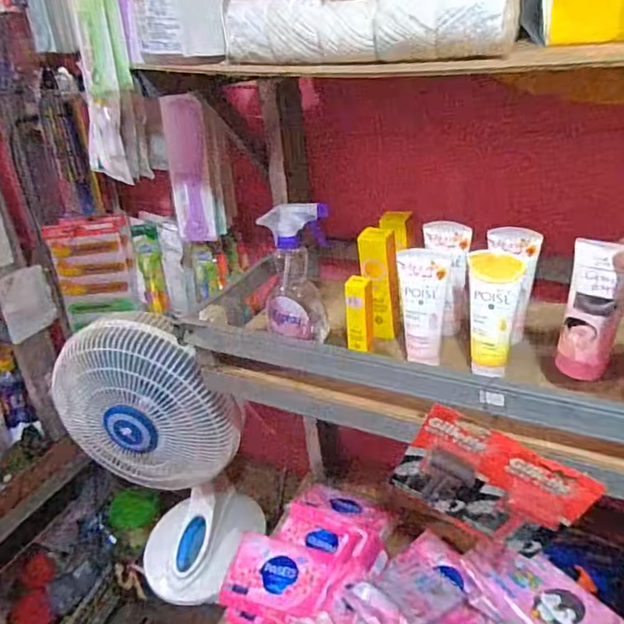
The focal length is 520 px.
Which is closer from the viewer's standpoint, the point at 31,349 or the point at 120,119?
the point at 120,119

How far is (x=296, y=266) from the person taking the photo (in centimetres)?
66.3

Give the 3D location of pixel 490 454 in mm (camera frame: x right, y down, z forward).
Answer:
(177, 140, 542)

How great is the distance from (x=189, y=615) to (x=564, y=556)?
1.27 meters

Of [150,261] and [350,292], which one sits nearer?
[350,292]

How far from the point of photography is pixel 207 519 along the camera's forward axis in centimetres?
110.9

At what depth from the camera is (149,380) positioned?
869mm

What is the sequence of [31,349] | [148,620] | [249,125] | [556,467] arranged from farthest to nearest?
1. [148,620]
2. [31,349]
3. [249,125]
4. [556,467]

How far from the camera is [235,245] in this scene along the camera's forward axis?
94.6 cm

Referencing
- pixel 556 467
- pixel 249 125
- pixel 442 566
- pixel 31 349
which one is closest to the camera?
pixel 556 467

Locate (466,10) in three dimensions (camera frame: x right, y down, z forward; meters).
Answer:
(0.123, -0.240, 0.400)

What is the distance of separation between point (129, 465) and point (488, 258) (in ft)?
2.33

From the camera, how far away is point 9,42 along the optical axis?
0.98m

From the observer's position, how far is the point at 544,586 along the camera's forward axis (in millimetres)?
729

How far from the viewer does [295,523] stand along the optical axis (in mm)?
913

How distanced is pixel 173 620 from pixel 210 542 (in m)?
0.74

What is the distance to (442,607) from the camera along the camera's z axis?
2.540 feet

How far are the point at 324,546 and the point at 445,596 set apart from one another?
0.666 feet

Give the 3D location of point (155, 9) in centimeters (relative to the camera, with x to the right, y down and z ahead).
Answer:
(-15.9, -30.7, 50.2)

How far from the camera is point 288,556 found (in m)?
0.84

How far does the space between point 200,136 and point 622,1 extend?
0.54 meters

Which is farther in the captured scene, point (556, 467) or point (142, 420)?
point (142, 420)

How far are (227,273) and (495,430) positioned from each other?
54.4 cm
